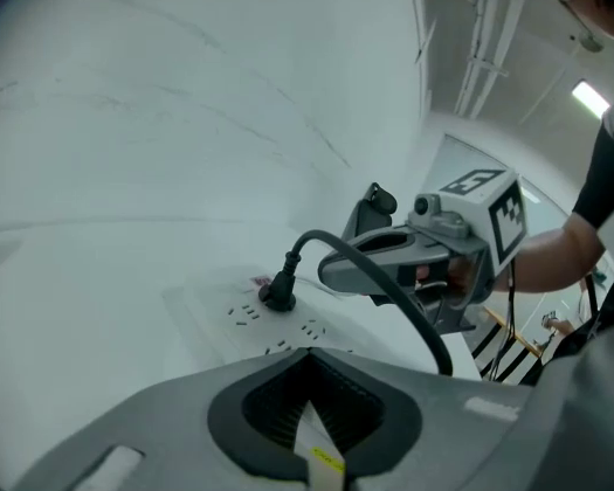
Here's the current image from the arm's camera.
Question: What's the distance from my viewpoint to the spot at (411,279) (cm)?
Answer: 11.6

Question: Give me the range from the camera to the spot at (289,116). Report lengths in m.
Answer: 0.380

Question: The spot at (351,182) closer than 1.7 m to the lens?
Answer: Yes

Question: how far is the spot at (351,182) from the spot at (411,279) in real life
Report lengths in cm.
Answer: 86.1

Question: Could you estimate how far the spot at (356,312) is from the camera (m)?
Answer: 0.253

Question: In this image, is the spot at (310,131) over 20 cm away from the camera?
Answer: Yes

